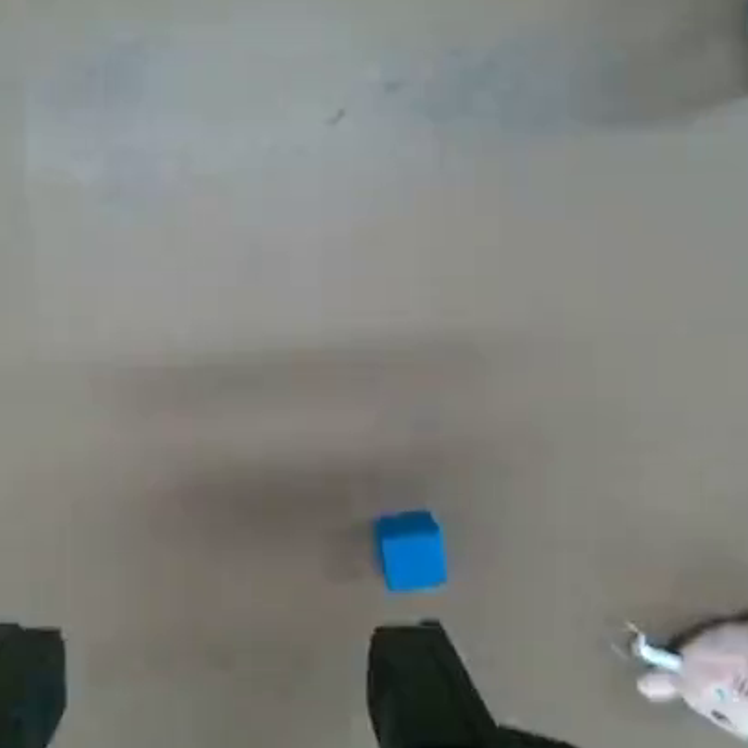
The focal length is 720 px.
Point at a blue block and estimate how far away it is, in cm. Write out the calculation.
Location: (412, 553)
Edge pixels: (404, 512), (418, 590)
Size in the image = √((418 - 404)² + (590 - 512)²) = 79 px
Real size ≈ 4.8 cm
Distance from the camera = focal length · real size / size in the image = 720 · 4.8 / 79 = 43.7 cm
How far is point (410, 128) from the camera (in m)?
0.398
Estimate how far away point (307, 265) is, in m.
0.415
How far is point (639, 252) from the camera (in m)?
0.416
